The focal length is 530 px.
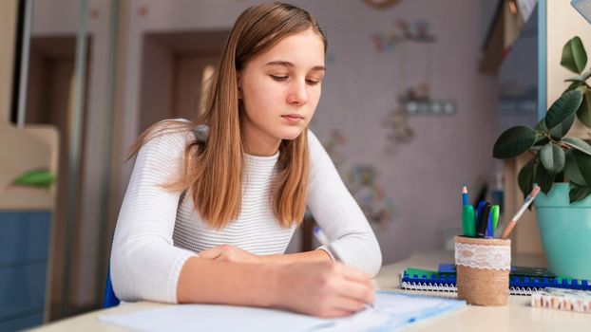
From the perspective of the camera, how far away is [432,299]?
2.26 feet

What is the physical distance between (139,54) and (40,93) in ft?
3.12

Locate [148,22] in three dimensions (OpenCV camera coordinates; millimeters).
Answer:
(-982, -963, 3559)

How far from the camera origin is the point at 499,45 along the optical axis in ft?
8.26

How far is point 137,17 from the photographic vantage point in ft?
11.7

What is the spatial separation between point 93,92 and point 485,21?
2472 millimetres

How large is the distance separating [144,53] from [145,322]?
3.28 m

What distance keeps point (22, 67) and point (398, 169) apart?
81.4 inches

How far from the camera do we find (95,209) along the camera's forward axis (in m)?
3.55

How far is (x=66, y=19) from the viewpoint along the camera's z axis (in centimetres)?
364

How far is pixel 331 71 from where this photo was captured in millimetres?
3271

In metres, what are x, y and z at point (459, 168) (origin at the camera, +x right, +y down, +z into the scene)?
(0.94, 0.01, 3.06)

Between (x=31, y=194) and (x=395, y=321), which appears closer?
(x=395, y=321)

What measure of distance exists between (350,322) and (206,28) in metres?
3.18

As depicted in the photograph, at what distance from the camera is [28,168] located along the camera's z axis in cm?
230

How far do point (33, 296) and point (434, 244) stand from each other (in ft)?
6.81

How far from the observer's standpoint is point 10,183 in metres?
2.17

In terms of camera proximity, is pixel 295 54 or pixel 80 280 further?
pixel 80 280

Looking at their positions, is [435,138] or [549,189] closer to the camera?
[549,189]

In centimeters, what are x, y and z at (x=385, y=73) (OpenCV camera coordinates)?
(54, -56, 322)

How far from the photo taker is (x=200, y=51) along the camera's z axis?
386 centimetres

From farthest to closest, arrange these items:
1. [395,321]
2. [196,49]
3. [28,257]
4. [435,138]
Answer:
[196,49] → [435,138] → [28,257] → [395,321]

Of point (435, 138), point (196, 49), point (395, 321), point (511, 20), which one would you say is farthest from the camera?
point (196, 49)
